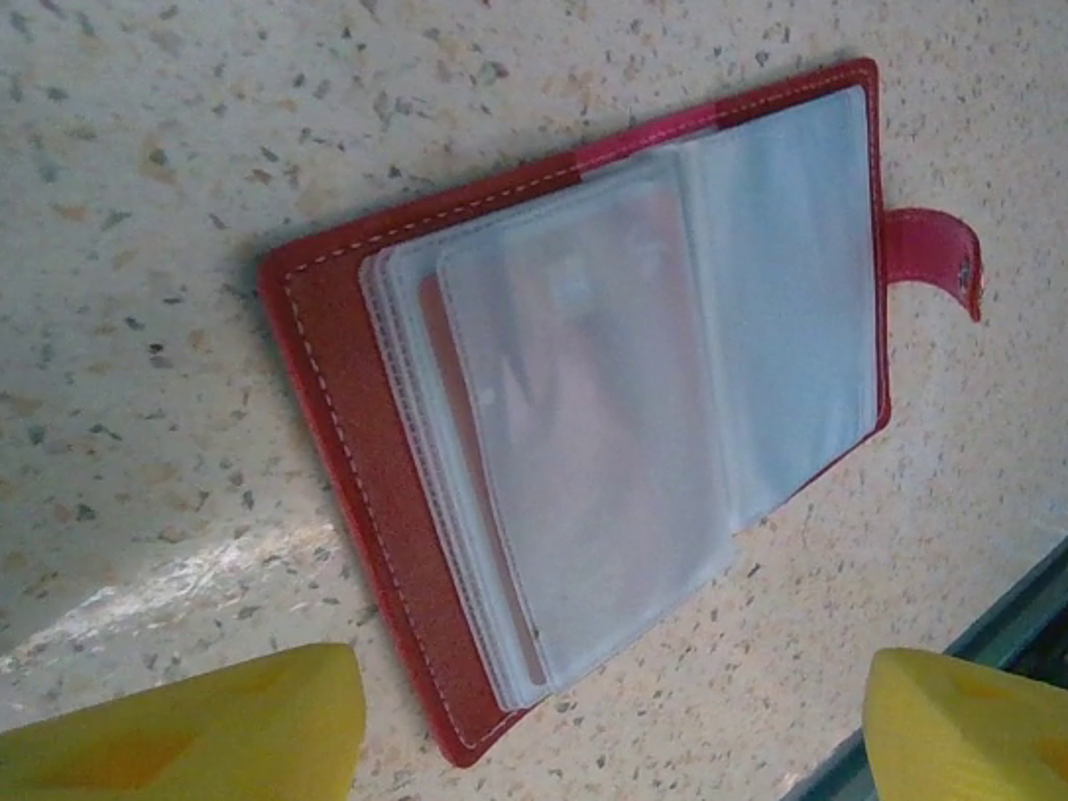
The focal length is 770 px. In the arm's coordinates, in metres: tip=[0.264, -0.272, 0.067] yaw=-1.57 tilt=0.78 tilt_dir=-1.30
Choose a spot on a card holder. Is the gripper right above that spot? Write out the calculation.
Card holder: at (473, 646)
Going straight down, the gripper lands at: (408, 548)
Error right in the image ~ 0.011 m
Error up in the image ~ -0.024 m
Image right, in the arm's axes = (cos(yaw), sin(yaw)) = (cos(-1.57), sin(-1.57)) = (0.001, -1.000)
Image up, in the arm's axes = (-sin(yaw), cos(yaw)) = (1.000, 0.001)
Move = error right * image right + error up * image up = 0.011 * (0.001, -1.000) + (-0.024) * (1.000, 0.001) = (-0.024, -0.011) m
Goal = tip + move = (0.264, -0.272) + (-0.024, -0.011) = (0.240, -0.283) m
Length of the move = sqrt((-0.024)**2 + (-0.011)**2) = 0.026 m
Lined up (within 0.02 m)? 0.026 >= 0.02, so no
